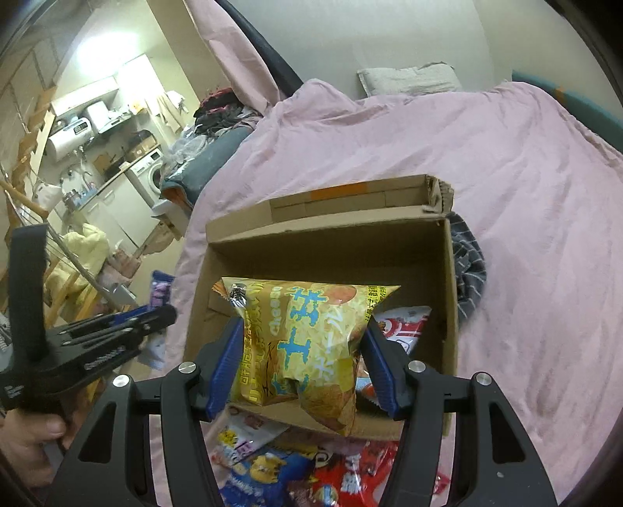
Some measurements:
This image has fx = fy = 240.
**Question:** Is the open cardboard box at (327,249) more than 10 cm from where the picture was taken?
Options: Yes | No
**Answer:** Yes

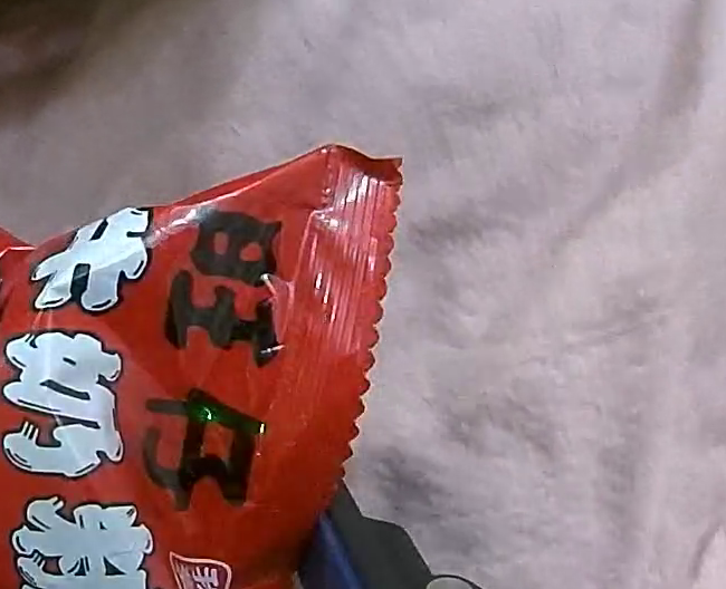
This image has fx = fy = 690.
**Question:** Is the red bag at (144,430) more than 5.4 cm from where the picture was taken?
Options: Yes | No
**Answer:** Yes

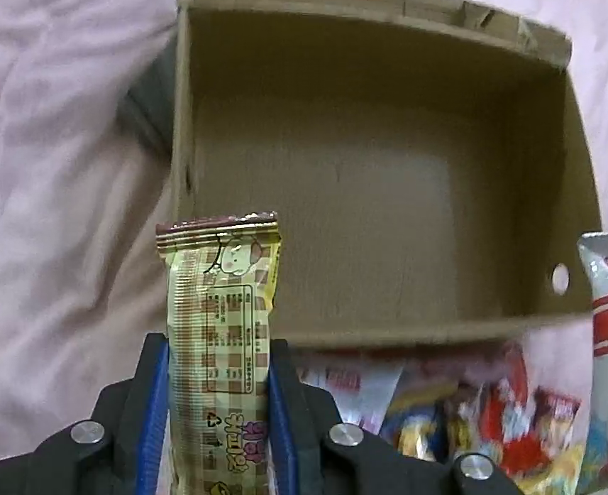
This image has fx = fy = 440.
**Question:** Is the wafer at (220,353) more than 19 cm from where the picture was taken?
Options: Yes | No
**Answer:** No

